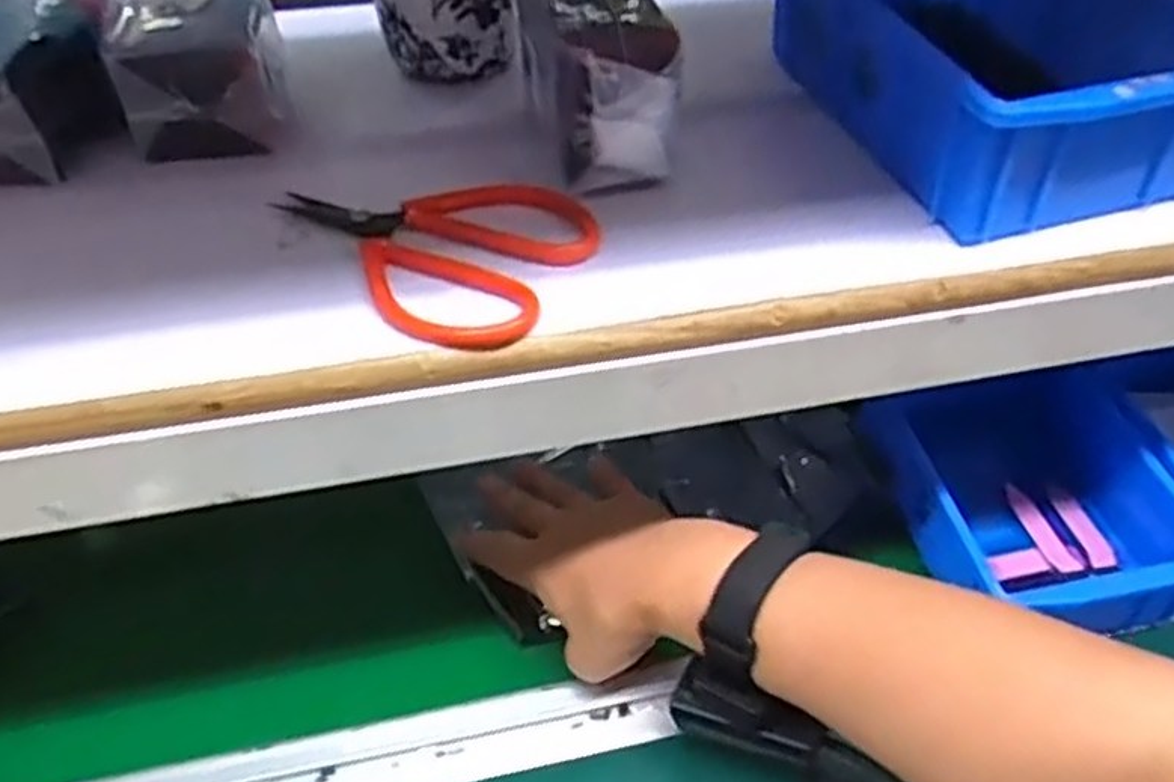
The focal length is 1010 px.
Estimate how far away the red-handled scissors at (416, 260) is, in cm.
38.9
